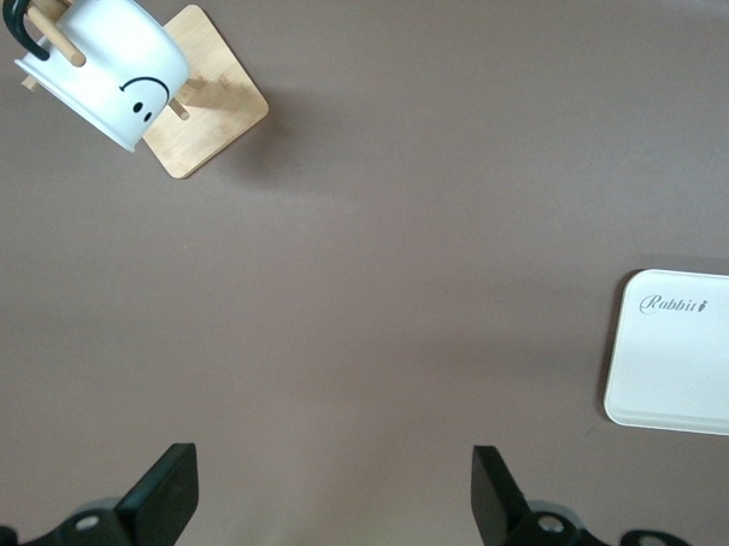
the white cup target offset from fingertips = Left by 6 inches; up by 8 inches; forward by 8 inches.
